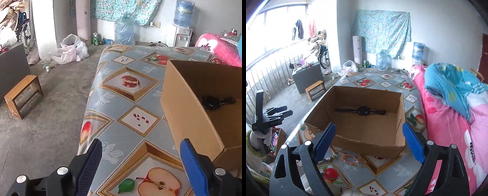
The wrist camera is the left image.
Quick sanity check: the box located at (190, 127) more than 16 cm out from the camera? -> yep
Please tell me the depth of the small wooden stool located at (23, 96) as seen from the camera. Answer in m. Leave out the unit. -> 1.054
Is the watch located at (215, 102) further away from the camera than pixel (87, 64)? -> nope
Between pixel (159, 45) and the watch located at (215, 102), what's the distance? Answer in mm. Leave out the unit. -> 1949
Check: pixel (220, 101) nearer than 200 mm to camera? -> nope
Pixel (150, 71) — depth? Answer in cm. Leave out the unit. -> 48.2
